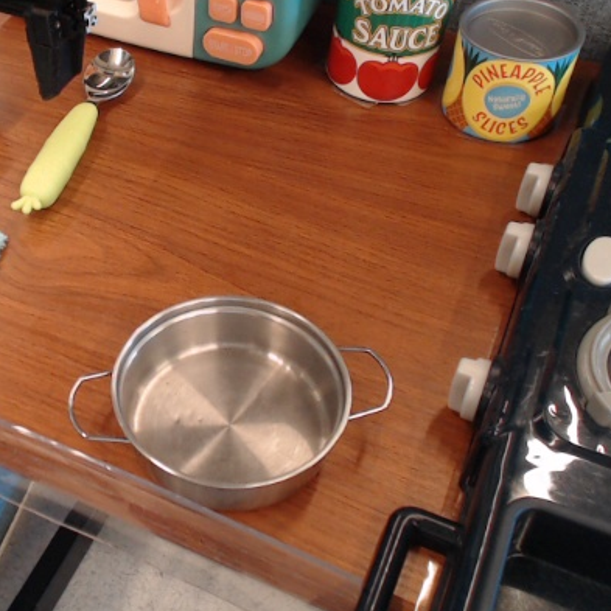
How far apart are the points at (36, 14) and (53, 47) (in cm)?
1.6
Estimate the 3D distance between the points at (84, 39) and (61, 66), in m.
0.02
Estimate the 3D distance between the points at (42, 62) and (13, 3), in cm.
2.9
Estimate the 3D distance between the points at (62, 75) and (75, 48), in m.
0.02
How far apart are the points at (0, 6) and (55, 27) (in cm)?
3.6
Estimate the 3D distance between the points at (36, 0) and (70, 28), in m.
0.02
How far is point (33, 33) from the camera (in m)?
0.42
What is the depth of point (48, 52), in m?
0.42
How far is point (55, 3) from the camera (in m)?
0.41
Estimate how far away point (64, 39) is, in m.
0.42
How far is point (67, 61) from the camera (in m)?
0.45
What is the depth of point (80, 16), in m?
0.41
